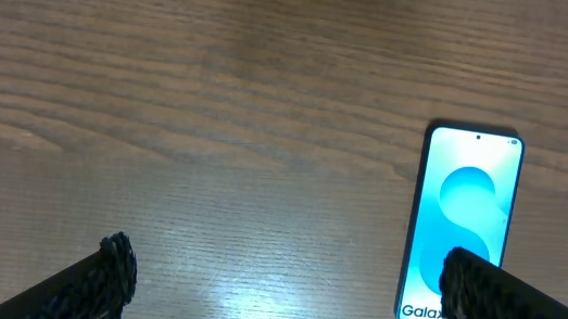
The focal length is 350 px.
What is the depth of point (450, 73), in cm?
26.2
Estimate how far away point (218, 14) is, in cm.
24.6
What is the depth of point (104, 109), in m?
0.25
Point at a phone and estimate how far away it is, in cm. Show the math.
Pixel: (472, 154)
Endpoints: (411, 218), (506, 235)
Size in the image = √((506 − 411)² + (235 − 218)²) = 97 px
Physical size ≈ 7.5 cm
Distance from the camera = focal length × physical size ÷ size in the image = 350 × 7.5 ÷ 97 = 27.1 cm
